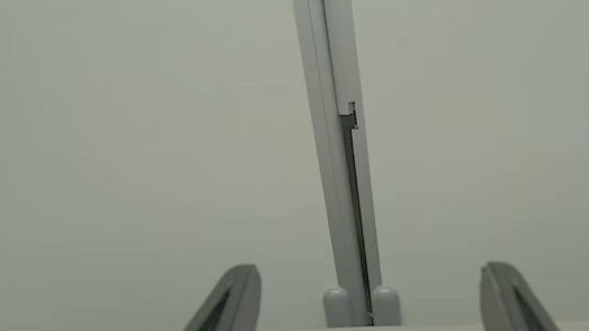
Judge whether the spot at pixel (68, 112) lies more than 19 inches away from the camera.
Yes.
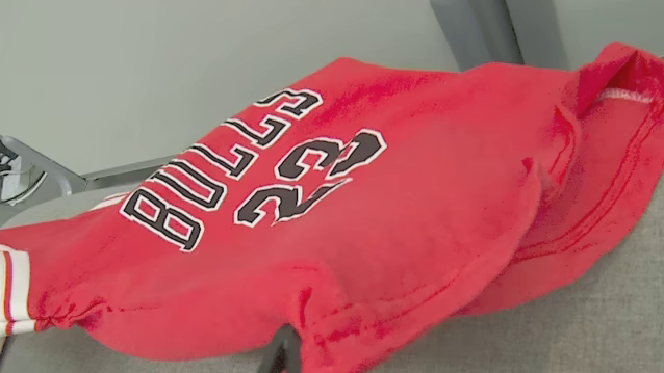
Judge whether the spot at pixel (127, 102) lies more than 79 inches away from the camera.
No.
